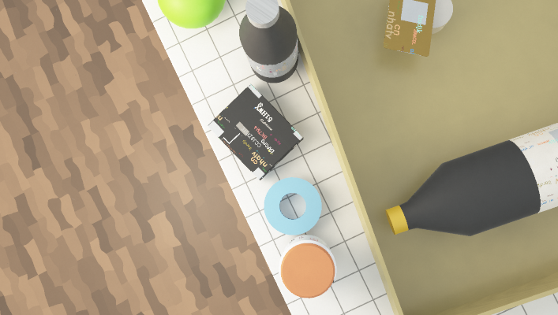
Prompt: What is the depth value of the bottle @ (x=503, y=182)? Report lengths in cm.
Response: Somewhere near 73.8 cm.

Prompt: between the point at (x=382, y=197) and the jar @ (x=307, y=267) which is further from camera
Response: The point at (x=382, y=197) sits farther back.

Prompt: Tell me the distance from the viewpoint to the point at (x=207, y=20). Report lengths in cm.
Response: 80.8 cm or so.

Prompt: What's the camera's distance to the point at (x=505, y=78)? Report lengths in cm.
Response: I'd estimate 83.2 cm.

Prompt: Calculate the distance from the bottle @ (x=503, y=182) to the jar @ (x=307, y=267). Report lengths in cm.
Response: Straight line: 23.1 cm.

Prompt: Which one's nearer, the point at (x=411, y=131) or the point at (x=218, y=217)?
Response: I'd say the point at (x=411, y=131).

Prompt: Compute the depth of the point at (x=101, y=130) in camera coordinates. Report lengths in cm.
Response: It's 159.1 cm away.

Prompt: The point at (x=101, y=130) is how far from the point at (x=382, y=197)? Report lengths in cm.
Response: About 94.0 cm apart.

